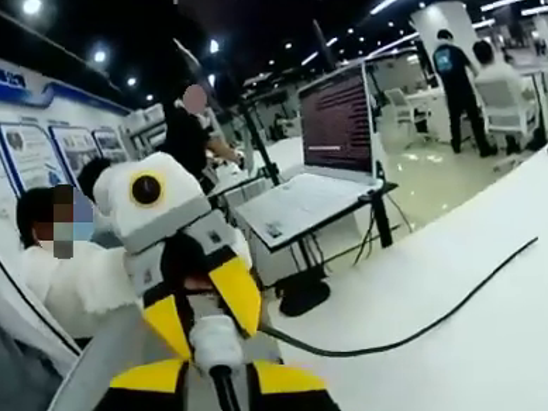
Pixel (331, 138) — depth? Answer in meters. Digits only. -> 0.686
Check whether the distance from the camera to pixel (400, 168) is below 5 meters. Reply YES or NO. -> YES
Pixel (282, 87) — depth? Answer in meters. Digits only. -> 4.614
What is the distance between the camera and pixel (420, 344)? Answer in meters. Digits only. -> 0.347
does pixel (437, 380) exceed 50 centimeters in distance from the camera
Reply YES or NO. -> NO
